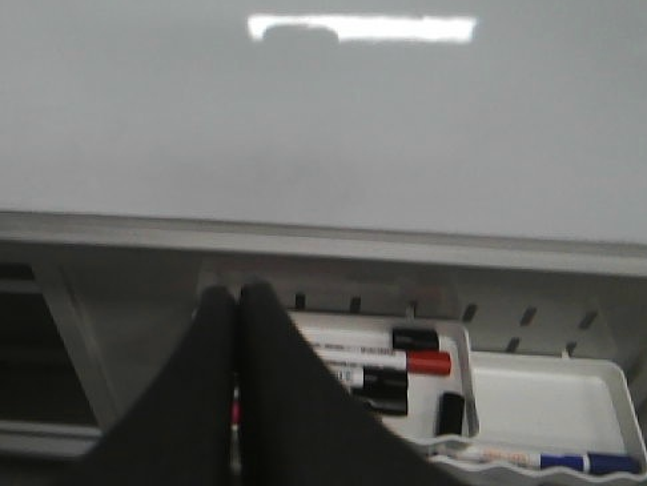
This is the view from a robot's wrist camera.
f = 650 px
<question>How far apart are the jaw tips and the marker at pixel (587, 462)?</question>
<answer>425 millimeters</answer>
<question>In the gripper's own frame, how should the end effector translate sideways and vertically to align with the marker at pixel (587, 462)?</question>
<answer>231 millimeters right; 272 millimeters down</answer>
